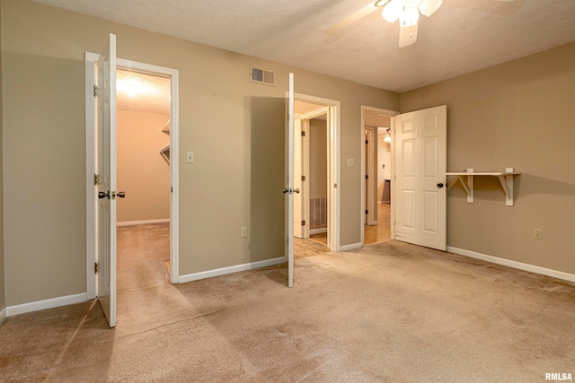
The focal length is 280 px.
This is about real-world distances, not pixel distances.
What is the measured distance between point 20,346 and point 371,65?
3.95 m

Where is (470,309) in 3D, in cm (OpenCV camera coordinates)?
(143, 93, 217)

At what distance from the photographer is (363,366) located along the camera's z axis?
1.51m

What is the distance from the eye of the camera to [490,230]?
135 inches

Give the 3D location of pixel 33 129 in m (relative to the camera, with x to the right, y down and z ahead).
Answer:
(-1.95, -0.48, 2.14)

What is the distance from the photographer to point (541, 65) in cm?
298

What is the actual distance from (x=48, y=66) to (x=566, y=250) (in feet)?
16.5

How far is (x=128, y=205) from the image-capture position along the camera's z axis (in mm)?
6008

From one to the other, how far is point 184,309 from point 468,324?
2094 millimetres

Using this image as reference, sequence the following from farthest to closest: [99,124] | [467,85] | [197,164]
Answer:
[467,85] > [197,164] > [99,124]

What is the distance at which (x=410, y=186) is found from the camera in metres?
4.29

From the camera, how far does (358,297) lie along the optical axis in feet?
7.89

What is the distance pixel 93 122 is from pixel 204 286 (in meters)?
1.73

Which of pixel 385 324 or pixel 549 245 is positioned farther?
pixel 549 245

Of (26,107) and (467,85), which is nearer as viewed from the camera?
(26,107)

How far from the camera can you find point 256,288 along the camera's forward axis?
261 cm

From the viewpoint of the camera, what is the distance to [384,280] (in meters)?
2.81

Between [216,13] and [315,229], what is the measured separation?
377 cm

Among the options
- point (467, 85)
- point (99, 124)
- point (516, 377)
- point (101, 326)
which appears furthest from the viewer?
point (467, 85)

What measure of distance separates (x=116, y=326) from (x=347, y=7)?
2906 mm

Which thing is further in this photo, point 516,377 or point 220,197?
point 220,197

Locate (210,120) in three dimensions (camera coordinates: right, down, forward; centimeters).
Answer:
(-80, -74, 288)

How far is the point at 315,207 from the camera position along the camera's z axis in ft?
17.0
